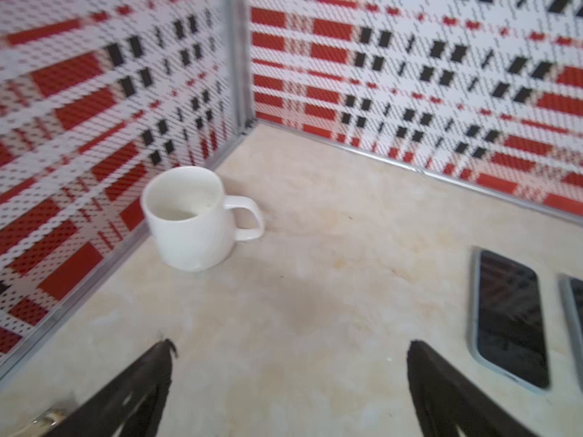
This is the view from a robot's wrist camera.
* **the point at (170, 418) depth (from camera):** 0.217 m
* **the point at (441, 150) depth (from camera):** 0.473 m
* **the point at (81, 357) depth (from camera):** 0.240 m
